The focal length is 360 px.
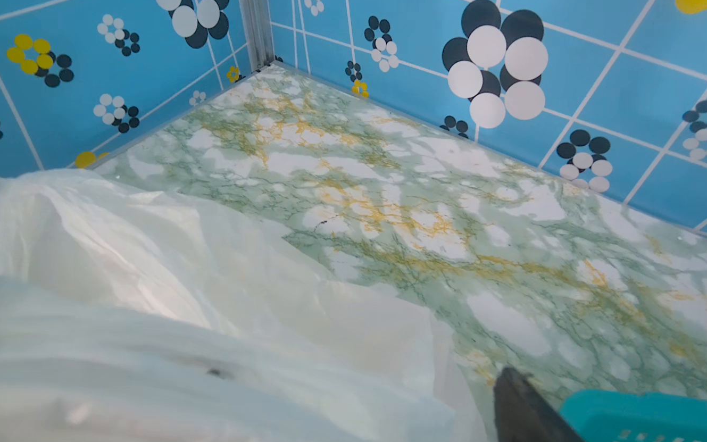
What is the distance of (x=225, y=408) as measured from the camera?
0.089 meters

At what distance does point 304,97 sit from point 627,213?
510 mm

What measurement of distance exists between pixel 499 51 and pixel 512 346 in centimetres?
36.2

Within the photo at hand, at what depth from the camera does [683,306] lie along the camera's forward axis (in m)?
0.382

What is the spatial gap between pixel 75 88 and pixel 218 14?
0.865 ft

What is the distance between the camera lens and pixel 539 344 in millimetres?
358

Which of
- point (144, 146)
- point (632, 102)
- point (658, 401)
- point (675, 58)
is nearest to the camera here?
point (658, 401)

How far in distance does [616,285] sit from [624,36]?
26.8 centimetres

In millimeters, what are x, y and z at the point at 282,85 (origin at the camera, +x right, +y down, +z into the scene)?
(-128, -238, 639)

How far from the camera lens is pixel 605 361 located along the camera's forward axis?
1.143 feet

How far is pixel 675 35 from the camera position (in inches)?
14.37

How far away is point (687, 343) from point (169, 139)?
0.678m

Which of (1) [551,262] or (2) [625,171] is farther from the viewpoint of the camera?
(2) [625,171]

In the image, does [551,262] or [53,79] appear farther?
[53,79]

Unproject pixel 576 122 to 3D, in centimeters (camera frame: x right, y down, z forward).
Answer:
(30.8, -12.9, 47.6)

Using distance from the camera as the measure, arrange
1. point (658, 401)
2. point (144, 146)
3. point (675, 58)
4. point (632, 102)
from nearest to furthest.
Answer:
1. point (658, 401)
2. point (675, 58)
3. point (632, 102)
4. point (144, 146)

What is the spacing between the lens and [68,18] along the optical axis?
1.492ft

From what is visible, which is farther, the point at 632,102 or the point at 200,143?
the point at 200,143

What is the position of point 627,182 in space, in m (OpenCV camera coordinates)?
(0.379, -0.052, 0.484)

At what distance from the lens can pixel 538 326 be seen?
369 millimetres

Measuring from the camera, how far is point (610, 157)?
1.569 feet

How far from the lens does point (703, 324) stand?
371mm

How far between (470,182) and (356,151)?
0.553 feet
